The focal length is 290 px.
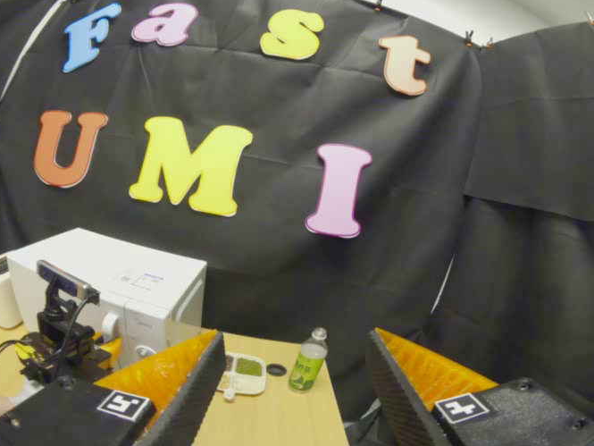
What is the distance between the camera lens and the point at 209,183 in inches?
32.76

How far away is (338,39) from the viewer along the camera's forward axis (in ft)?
2.54

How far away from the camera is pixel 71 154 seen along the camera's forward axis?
0.73 meters

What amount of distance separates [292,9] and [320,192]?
0.76 metres

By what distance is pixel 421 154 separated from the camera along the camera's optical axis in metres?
0.85

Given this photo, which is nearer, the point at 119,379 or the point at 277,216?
the point at 119,379

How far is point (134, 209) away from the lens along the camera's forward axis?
2.649ft

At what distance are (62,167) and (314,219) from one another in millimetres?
917

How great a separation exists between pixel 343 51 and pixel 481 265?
89.3 cm

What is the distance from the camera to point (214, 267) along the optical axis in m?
0.86

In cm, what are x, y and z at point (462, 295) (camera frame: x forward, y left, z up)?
(77.9, -53.2, -26.1)

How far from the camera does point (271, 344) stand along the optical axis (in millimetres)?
773

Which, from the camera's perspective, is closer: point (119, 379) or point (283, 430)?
point (119, 379)

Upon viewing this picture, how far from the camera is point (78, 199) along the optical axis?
768mm

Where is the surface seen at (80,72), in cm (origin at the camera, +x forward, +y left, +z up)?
(66.8, 78.3, 62.7)

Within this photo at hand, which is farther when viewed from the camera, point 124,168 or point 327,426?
point 124,168

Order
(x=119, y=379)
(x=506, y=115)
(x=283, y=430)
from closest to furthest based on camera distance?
(x=119, y=379)
(x=283, y=430)
(x=506, y=115)

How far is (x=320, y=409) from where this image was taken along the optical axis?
513 millimetres

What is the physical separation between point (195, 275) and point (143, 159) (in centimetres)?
47.4

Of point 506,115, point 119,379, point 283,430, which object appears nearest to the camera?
point 119,379

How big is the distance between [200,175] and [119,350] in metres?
0.61

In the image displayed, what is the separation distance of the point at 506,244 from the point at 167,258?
93.0 centimetres

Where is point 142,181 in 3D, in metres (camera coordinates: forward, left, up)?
(0.799, 0.486, 0.148)
